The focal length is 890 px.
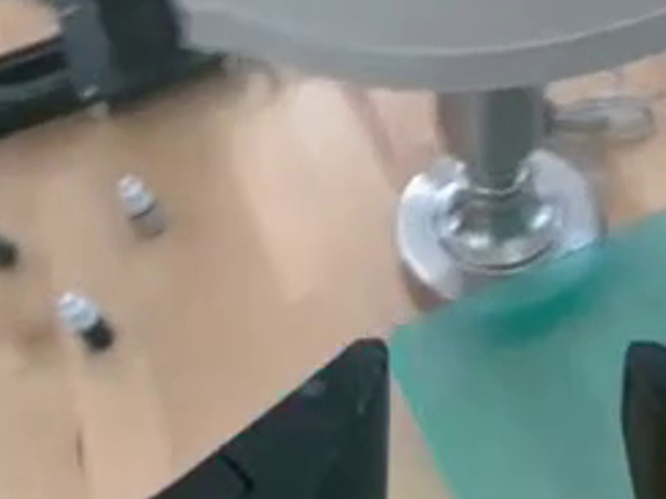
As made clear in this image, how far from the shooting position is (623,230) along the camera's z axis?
54.9 centimetres

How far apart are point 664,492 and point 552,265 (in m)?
0.43

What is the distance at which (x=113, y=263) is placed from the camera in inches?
24.22

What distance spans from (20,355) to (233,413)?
0.15 m

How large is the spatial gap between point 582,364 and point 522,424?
5.2 cm

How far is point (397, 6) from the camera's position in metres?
0.26

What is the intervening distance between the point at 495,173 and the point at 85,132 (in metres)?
0.36

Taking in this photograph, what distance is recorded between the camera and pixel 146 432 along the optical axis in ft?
1.75

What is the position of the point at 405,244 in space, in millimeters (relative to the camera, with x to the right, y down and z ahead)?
(46, -3, 538)

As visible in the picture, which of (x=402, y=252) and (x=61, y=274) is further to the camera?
(x=61, y=274)

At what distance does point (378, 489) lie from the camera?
9.3 cm

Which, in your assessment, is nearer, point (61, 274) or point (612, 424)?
point (612, 424)

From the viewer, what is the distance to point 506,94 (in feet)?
1.39

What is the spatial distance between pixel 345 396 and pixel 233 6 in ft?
0.71

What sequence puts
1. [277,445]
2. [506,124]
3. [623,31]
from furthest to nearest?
[506,124]
[623,31]
[277,445]

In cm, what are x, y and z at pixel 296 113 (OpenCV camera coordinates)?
(-2.5, -10.2, 66.7)

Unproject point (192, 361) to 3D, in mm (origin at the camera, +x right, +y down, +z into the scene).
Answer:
(-84, 69, 557)

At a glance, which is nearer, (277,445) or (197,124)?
(277,445)

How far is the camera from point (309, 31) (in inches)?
10.67

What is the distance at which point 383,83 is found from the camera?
0.28m

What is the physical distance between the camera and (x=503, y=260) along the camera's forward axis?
50.9 cm

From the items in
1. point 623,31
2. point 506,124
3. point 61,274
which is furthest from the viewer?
point 61,274
